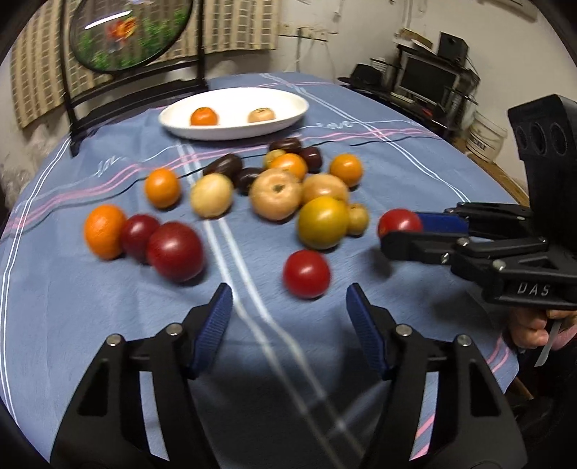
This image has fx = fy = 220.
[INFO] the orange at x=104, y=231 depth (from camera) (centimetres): 12.6
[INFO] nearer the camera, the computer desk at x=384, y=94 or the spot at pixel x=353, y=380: spot at pixel x=353, y=380
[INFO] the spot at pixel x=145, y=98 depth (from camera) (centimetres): 37.1
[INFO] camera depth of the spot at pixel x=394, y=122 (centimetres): 40.3
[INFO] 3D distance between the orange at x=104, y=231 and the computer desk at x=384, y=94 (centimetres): 133.9
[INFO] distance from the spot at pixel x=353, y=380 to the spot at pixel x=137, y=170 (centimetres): 29.4
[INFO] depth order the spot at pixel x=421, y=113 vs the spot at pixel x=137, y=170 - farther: spot at pixel x=421, y=113
